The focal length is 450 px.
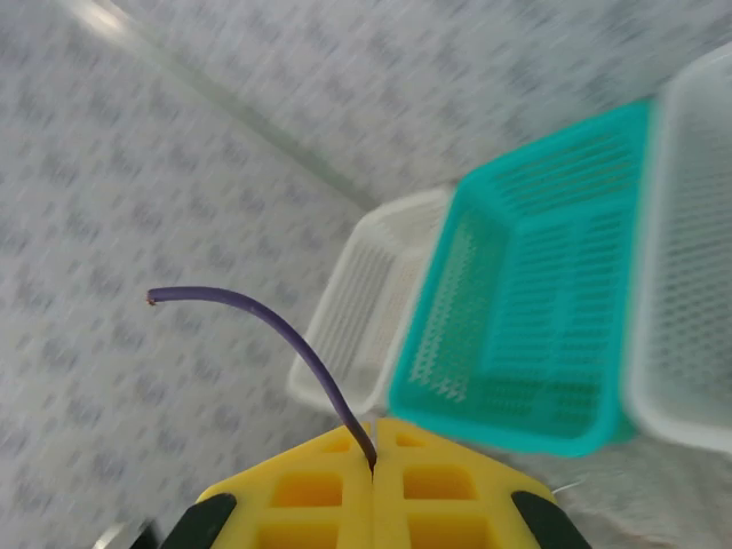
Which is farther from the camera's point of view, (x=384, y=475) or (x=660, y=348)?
(x=660, y=348)

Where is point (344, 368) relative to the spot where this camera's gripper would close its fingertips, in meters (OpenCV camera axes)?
(-0.041, 0.128, 0.687)

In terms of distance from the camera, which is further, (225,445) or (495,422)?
(225,445)

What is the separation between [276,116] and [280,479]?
778 millimetres

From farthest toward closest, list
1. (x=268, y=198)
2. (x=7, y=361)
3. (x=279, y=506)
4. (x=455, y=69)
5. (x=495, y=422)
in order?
(x=268, y=198) > (x=7, y=361) > (x=455, y=69) > (x=495, y=422) > (x=279, y=506)

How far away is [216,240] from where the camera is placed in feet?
2.451

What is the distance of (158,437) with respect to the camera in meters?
0.669

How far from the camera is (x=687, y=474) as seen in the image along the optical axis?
1.137ft

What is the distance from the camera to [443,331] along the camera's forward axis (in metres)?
0.560

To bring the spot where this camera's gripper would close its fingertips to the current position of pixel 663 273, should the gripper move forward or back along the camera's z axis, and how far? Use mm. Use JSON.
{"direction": "forward", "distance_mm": 247}

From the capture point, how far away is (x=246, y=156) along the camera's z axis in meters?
0.789

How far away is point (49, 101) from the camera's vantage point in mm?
636

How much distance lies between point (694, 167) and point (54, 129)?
787 mm

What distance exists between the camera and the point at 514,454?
47.2cm

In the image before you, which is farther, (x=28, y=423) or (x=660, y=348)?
(x=28, y=423)

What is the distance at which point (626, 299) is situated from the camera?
0.344 metres

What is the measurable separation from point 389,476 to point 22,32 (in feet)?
2.728

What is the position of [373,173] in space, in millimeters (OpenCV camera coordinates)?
(11, -187, 820)

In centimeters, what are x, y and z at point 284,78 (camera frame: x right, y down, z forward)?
(-12.7, -29.9, 67.5)

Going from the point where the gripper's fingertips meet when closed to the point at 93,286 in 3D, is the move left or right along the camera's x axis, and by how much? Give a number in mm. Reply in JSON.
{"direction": "left", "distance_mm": 399}

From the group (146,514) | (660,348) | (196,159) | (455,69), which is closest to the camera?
(660,348)

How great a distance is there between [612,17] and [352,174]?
19.89 inches

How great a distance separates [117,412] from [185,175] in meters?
0.379

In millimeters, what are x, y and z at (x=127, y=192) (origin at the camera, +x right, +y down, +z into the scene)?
(-368, -126, 680)

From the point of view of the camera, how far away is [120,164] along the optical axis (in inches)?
26.72

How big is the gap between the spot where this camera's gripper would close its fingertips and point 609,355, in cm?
30.1

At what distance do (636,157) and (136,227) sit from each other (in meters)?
0.678
